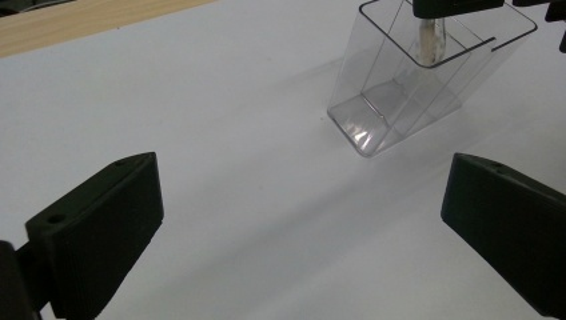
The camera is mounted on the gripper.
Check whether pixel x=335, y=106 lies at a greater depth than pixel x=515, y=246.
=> yes
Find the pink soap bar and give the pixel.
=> pink soap bar not visible
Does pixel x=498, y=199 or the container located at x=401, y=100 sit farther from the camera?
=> the container located at x=401, y=100
